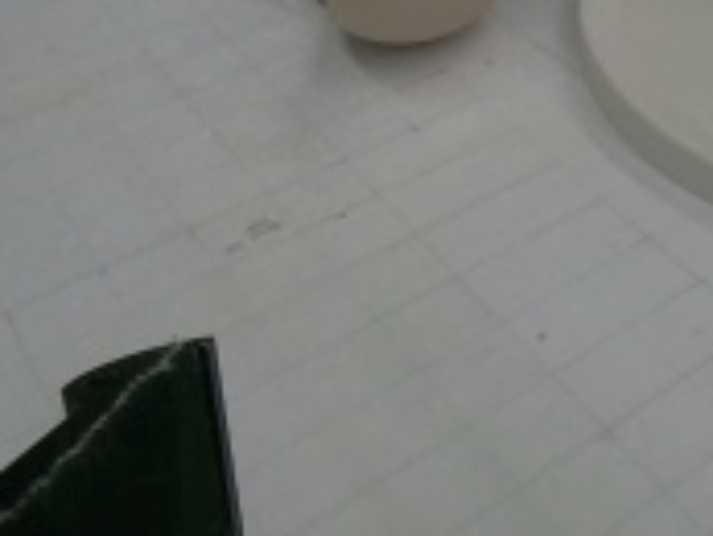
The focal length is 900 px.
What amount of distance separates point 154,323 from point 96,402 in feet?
0.50

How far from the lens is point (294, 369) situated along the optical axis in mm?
215

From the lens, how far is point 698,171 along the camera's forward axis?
23.3cm

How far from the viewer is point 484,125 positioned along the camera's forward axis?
0.27 meters

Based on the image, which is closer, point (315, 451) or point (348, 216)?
point (315, 451)

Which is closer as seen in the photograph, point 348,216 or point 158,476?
point 158,476

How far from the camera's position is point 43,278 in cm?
24.9

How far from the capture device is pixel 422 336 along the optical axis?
0.22 meters

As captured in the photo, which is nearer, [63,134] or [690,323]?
[690,323]

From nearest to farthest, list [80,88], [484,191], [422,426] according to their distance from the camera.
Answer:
[422,426] < [484,191] < [80,88]

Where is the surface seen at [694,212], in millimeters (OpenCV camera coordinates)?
(90, -16, 231)

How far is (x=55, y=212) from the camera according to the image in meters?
0.27

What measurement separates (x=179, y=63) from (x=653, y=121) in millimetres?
155

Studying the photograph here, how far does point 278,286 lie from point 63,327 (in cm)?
5.1

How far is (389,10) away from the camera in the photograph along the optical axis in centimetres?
27.9

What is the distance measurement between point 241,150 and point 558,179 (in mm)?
93

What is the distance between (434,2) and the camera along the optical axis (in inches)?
10.85

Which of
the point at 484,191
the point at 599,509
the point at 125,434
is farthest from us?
the point at 484,191

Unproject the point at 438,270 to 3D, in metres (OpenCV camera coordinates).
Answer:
(0.021, 0.001, 0.230)

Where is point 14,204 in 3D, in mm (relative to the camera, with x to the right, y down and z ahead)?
(-90, -17, 272)

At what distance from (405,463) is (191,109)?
14.7 cm

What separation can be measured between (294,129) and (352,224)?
0.153 ft

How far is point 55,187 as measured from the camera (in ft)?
0.90
